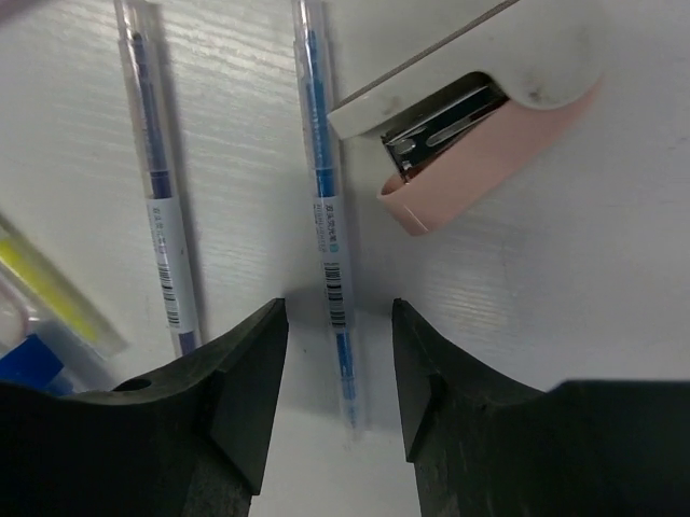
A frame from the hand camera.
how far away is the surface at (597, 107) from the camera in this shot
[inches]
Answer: Approximately 5 in
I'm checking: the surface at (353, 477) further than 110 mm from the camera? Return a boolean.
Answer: True
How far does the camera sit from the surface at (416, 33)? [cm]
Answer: Approximately 12 cm
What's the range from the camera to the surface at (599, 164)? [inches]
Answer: Approximately 5 in
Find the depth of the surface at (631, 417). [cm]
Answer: Approximately 3 cm
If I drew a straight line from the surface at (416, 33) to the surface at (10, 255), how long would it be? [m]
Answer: Approximately 0.15 m
